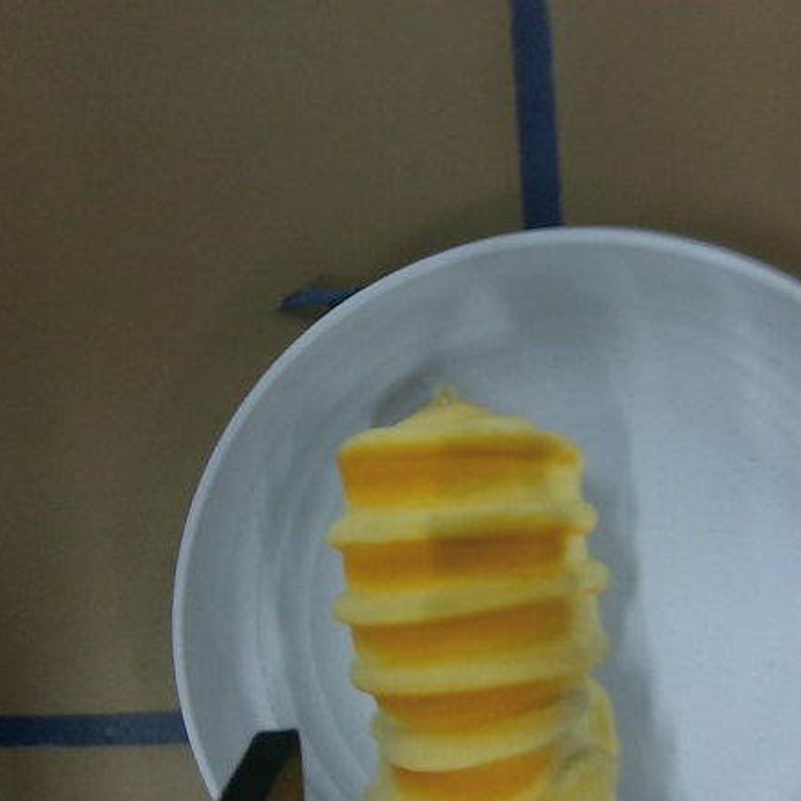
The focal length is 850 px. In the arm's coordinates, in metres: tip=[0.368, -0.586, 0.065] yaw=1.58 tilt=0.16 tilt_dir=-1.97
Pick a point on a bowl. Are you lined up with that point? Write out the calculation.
Bowl: pixel (800, 538)
Spot straight below the gripper: (564, 692)
Error right in the picture ~ 0.057 m
Error up in the picture ~ 0.028 m
Picture right, in the arm's axes = (cos(yaw), sin(yaw)) = (cos(1.58), sin(1.58)) = (-0.009, 1.000)
Picture up, in the arm's axes = (-sin(yaw), cos(yaw)) = (-1.000, -0.009)
Move = error right * picture right + error up * picture up = 0.057 * (-0.009, 1.000) + 0.028 * (-1.000, -0.009) = (-0.029, 0.057) m
Target = tip + move = (0.368, -0.586) + (-0.029, 0.057) = (0.339, -0.529) m
Length of the move = sqrt((-0.029)**2 + 0.057**2) = 0.064 m
Lined up (within 0.02 m)? 0.064 >= 0.02, so no
